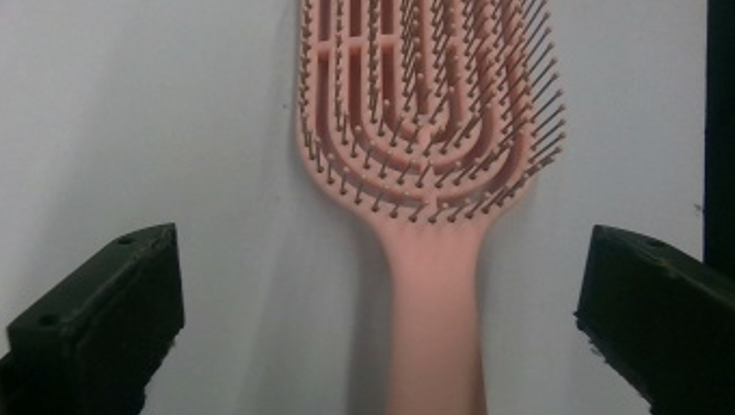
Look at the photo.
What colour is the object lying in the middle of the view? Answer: Pink
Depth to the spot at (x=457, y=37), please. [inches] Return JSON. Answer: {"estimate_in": 5.5}
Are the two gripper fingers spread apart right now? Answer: Yes, there is a wide gap between the two fingers.
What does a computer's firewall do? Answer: A firewall monitors network traffic and blocks connections that its rules do not allow.
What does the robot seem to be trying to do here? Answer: Picking up a hairbrush
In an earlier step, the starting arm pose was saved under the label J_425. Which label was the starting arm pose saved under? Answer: The starting arm pose was saved under the label J_425.
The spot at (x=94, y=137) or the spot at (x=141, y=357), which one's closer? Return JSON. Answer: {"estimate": "spot at (x=141, y=357)"}
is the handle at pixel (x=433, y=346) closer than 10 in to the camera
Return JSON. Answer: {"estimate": true}
